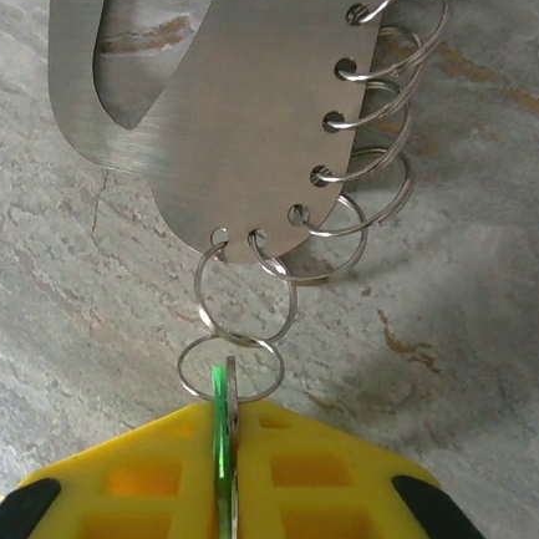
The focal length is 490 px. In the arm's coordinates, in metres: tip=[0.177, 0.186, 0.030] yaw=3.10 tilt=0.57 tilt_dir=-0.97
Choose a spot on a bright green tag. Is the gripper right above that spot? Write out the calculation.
Bright green tag: at (218, 411)
Where the gripper would land: (252, 399)
Gap right in the picture ~ 0.005 m, ignoring height (the point only appears left of the landing spot because of the viewpoint)
Gap up in the picture ~ 0.007 m, ignoring height (the point only appears below the landing spot because of the viewpoint)
Picture right, in the arm's axes = (cos(yaw), sin(yaw)) = (cos(3.10), sin(3.10)) = (-0.999, 0.042)
Picture up, in the arm's axes = (-sin(yaw), cos(yaw)) = (-0.042, -0.999)
Move = gap right * picture right + gap up * picture up = 0.005 * (-0.999, 0.042) + 0.007 * (-0.042, -0.999) = (-0.005, -0.007) m
Goal = tip + move = (0.177, 0.186) + (-0.005, -0.007) = (0.172, 0.179) m
Distance to move = sqrt((-0.005)**2 + (-0.007)**2) = 0.009 m
Lined up (within 0.02 m)? 0.009 < 0.02, so yes
